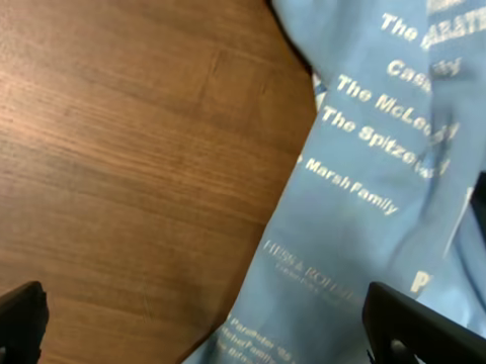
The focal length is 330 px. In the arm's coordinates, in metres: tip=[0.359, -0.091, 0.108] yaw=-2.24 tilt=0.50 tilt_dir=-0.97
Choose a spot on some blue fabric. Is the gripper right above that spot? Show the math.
Blue fabric: at (420, 124)
Going straight down, the gripper lands at: (177, 237)
Gap right in the picture ≈ 0.136 m
Gap up in the picture ≈ 0.070 m
Picture right, in the arm's axes = (cos(yaw), sin(yaw)) = (cos(-2.24), sin(-2.24)) = (-0.620, -0.784)
Picture up, in the arm's axes = (-sin(yaw), cos(yaw)) = (0.784, -0.620)
Move = gap right × picture right + gap up × picture up = 0.136 × (-0.620, -0.784) + 0.070 × (0.784, -0.620) = (-0.029, -0.150) m
Target = tip + move = (0.359, -0.091) + (-0.029, -0.150) = (0.330, -0.241) m
Distance to move = √((-0.029)² + (-0.150)²) = 0.153 m
Lined up (within 0.02 m)? 0.153 ≥ 0.02, so no
